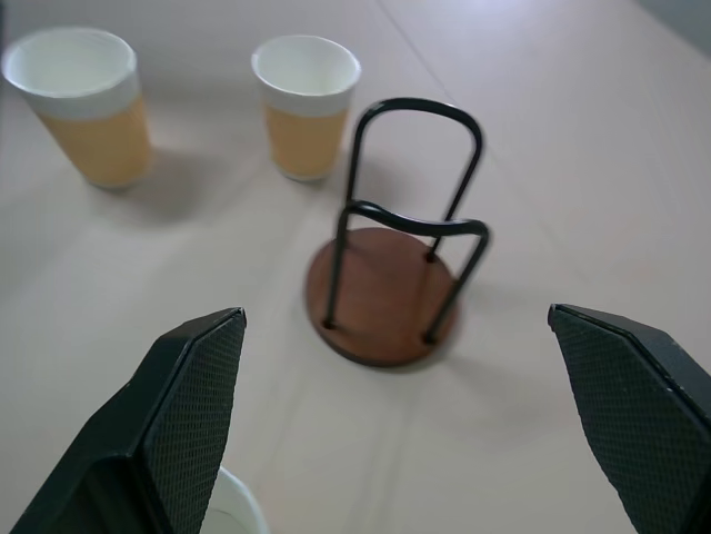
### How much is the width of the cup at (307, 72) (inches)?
2.4 inches.

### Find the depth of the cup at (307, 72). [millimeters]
327 millimeters.

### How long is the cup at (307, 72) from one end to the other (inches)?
3.9 inches.

